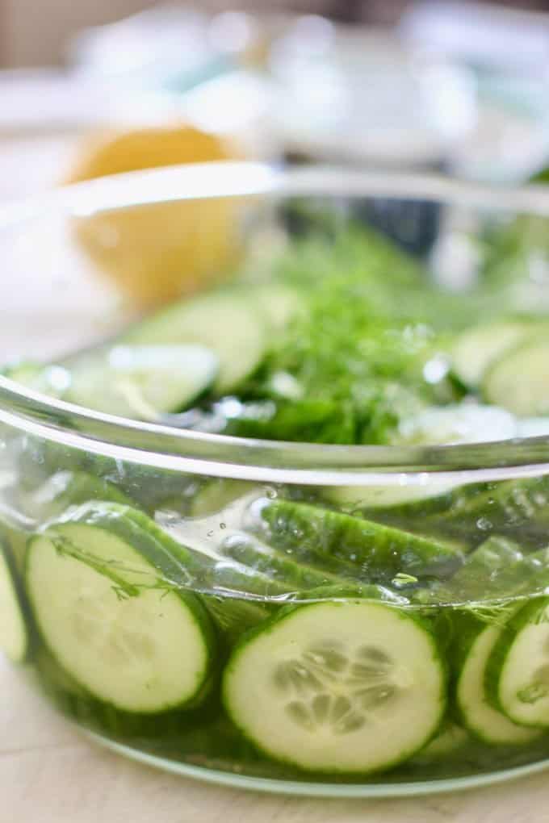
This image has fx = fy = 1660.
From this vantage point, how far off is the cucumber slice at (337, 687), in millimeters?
roughly 348 millimeters
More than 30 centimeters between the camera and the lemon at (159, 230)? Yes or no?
yes
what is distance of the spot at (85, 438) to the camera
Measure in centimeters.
roughly 34.4 centimeters
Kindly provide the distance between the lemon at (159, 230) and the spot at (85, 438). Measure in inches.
roughly 9.3 inches
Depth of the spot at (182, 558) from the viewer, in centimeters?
roughly 34.9 centimeters
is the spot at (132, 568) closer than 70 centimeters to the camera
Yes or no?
yes
